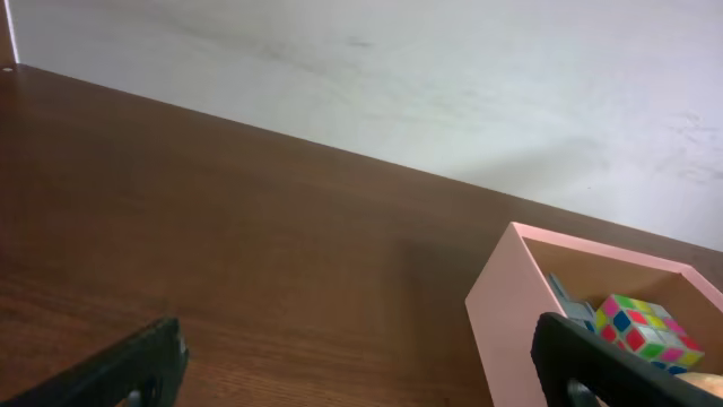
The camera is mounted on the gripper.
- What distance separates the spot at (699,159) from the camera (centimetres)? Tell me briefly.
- The camera is 60.4 cm from the spot at (699,159).
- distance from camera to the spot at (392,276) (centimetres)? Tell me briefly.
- Approximately 38.3 cm.
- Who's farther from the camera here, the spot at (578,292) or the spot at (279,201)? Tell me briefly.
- The spot at (279,201) is further.
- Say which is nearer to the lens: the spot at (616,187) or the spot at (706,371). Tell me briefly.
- I'd say the spot at (706,371).
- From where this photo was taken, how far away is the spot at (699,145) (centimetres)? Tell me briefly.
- About 59.2 cm.
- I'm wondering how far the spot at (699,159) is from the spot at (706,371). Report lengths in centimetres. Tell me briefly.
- About 45.2 cm, straight-line.
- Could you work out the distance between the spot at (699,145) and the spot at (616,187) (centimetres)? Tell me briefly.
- Estimated: 13.2 cm.
